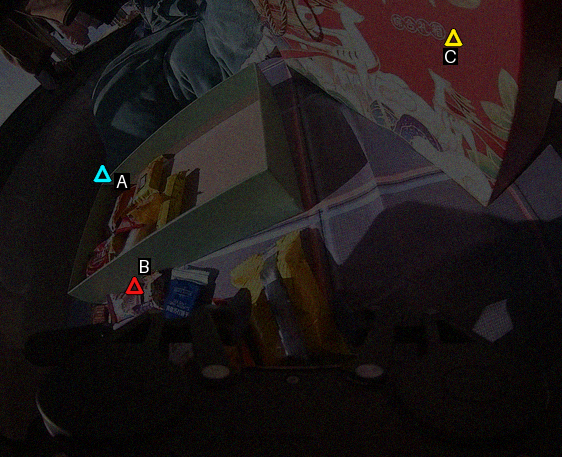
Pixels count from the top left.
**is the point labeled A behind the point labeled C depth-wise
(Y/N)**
Y

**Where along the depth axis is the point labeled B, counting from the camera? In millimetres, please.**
273

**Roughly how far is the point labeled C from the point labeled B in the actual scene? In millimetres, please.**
370

